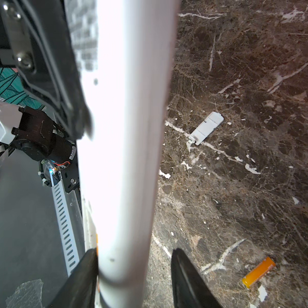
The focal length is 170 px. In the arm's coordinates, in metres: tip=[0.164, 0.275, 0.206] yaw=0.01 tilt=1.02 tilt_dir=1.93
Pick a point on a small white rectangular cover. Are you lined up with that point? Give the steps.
Small white rectangular cover: at (206, 127)
Spot straight below the gripper: (198, 254)
Error right in the image ≈ 0.047 m
Error up in the image ≈ 0.183 m
Image right, in the arm's axes = (cos(yaw), sin(yaw)) = (cos(0.01), sin(0.01)) = (1.000, 0.010)
Image up, in the arm's axes = (-sin(yaw), cos(yaw)) = (-0.010, 1.000)
Move = error right × image right + error up × image up = 0.047 × (1.000, 0.010) + 0.183 × (-0.010, 1.000) = (0.045, 0.183) m
New position = tip + move = (0.164, 0.275) + (0.045, 0.183) = (0.209, 0.458) m
Distance to move = √(0.045² + 0.183²) = 0.188 m
Lined up (within 0.02 m)? 0.188 ≥ 0.02, so no
